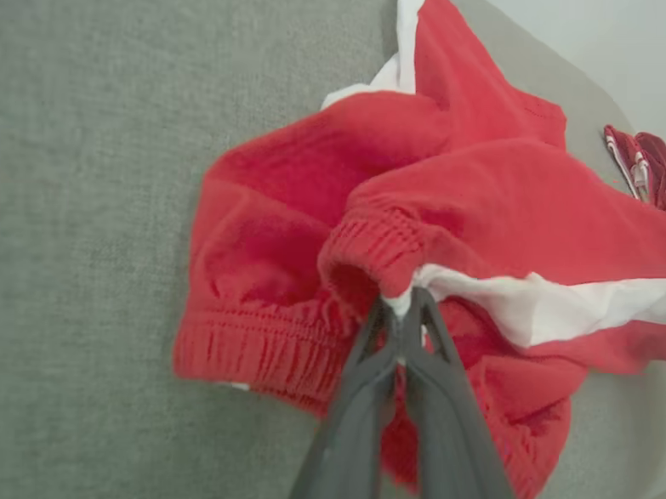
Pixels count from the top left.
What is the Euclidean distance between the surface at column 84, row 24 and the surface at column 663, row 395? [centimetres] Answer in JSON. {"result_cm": 40.9}
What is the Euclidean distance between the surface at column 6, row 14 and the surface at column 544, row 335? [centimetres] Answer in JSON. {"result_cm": 23.6}
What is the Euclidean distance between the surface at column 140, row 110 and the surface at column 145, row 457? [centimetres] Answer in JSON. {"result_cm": 11.0}
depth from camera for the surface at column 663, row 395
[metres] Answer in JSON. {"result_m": 0.275}
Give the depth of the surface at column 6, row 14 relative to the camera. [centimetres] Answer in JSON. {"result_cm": 14.1}
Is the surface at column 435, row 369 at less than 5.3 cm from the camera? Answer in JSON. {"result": false}
